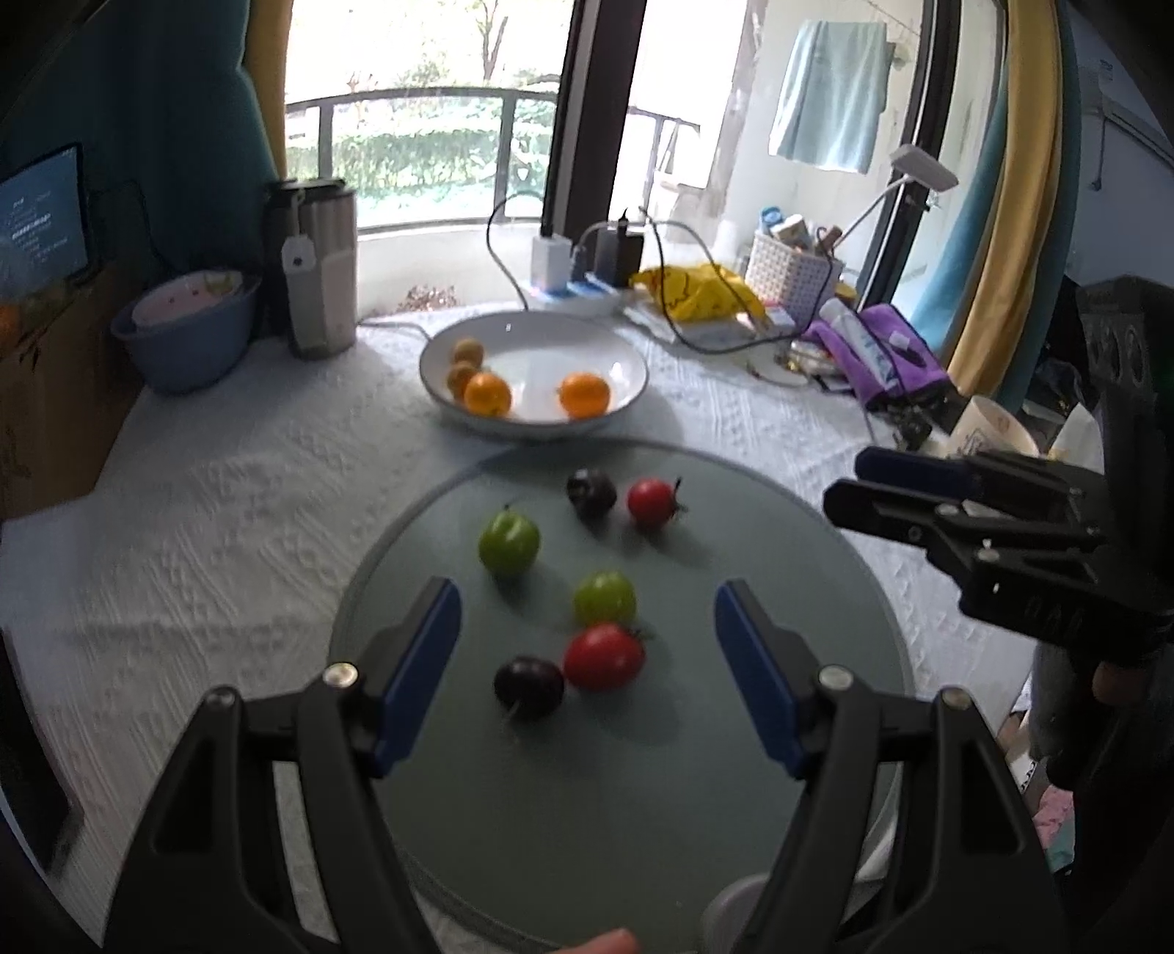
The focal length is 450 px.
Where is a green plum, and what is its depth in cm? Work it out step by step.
Pixel: (507, 548)
Edge pixels: (491, 572), (528, 517)
Apparent span = sqrt((528 - 491)^2 + (572 - 517)^2) = 66 px
True span ≈ 3.2 cm
Depth = focal length * true span / apparent span = 450 * 3.2 / 66 = 21.8 cm
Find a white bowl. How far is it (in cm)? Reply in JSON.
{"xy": [532, 349], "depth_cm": 39.4}
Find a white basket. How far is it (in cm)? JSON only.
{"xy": [797, 279], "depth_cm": 46.7}
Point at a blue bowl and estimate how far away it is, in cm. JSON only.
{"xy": [213, 336], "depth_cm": 26.9}
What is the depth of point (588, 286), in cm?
48.3
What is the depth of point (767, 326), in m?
0.480
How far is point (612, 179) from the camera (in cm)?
48.2
